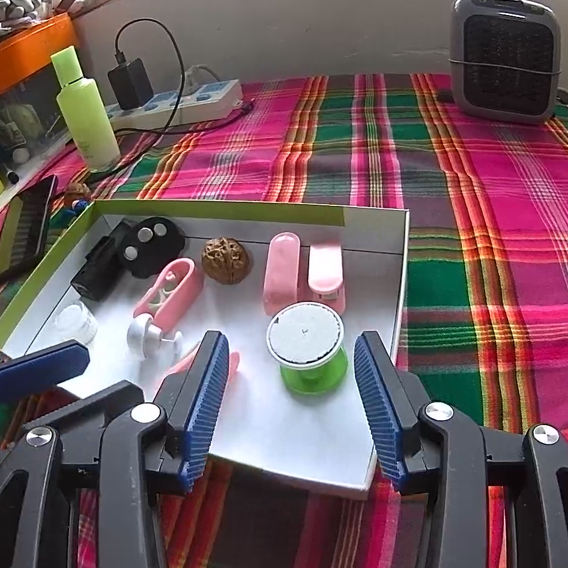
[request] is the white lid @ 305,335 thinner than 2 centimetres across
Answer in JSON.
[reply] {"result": false}
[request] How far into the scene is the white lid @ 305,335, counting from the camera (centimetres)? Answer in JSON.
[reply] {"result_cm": 15.6}
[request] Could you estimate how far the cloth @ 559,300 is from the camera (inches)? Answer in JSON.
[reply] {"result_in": 6.8}
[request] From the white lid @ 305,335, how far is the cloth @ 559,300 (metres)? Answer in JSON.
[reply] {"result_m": 0.153}
